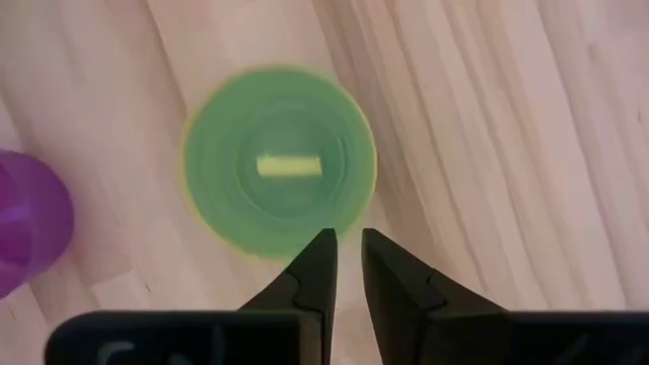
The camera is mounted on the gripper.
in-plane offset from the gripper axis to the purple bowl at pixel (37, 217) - left 0.23 m, down 0.06 m
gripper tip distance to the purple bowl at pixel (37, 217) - 0.27 m
